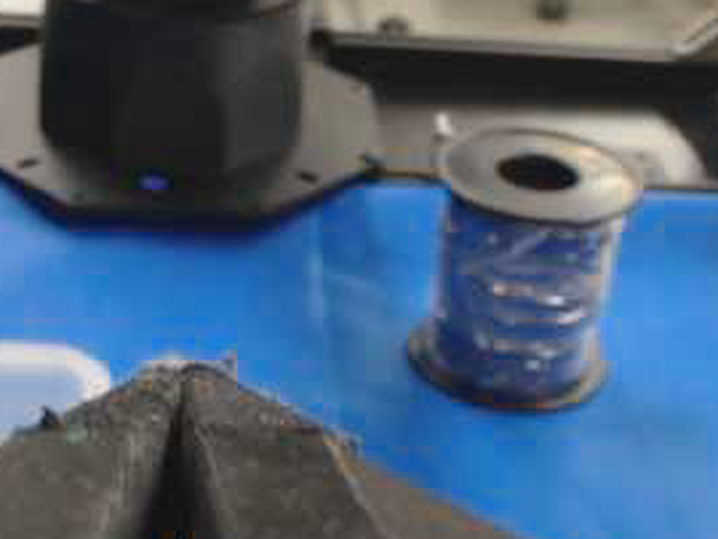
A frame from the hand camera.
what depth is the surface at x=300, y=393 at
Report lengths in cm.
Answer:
62.4 cm
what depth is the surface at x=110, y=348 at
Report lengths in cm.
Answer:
63.5 cm
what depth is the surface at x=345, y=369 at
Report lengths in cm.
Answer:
64.2 cm
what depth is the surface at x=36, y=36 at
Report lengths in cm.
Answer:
85.8 cm
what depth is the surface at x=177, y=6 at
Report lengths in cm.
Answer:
70.7 cm
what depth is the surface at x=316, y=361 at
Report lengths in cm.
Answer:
64.6 cm
